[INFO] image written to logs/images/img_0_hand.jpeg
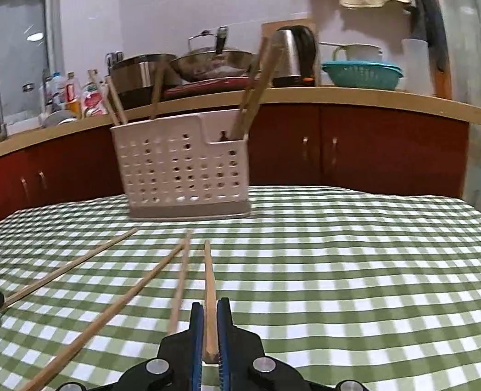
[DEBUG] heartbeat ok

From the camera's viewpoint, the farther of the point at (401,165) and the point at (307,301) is the point at (401,165).
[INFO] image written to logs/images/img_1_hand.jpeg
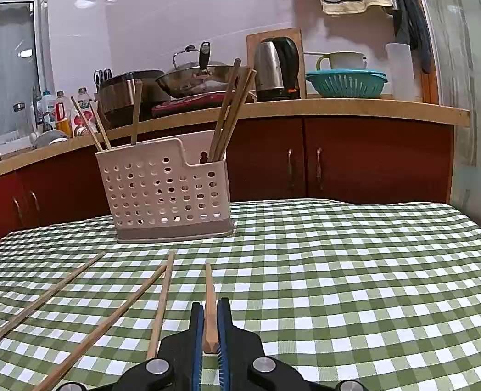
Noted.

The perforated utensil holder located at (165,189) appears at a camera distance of 379 mm.
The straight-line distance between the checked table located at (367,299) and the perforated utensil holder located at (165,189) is 286 mm.
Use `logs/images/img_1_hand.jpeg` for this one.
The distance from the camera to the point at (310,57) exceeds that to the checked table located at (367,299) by 847 mm.
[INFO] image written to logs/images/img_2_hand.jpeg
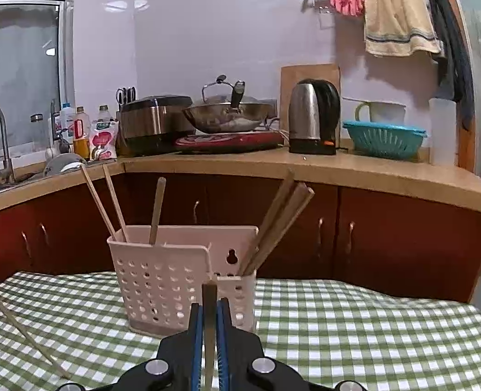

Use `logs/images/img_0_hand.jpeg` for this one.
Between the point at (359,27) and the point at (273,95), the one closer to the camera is the point at (273,95).
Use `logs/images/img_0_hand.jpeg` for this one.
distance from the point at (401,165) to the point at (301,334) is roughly 558 mm
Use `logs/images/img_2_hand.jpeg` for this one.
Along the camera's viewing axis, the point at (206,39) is 1307 mm out.
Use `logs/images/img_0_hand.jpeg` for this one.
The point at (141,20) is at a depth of 1438 mm.
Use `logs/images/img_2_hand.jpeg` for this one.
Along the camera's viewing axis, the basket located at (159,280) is 320 mm out.
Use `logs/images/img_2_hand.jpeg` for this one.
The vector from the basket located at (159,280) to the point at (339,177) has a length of 426 mm.
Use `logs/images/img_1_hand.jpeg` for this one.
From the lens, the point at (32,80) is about 1266 mm away.
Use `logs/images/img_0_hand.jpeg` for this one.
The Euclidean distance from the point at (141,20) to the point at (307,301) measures 1826 mm.
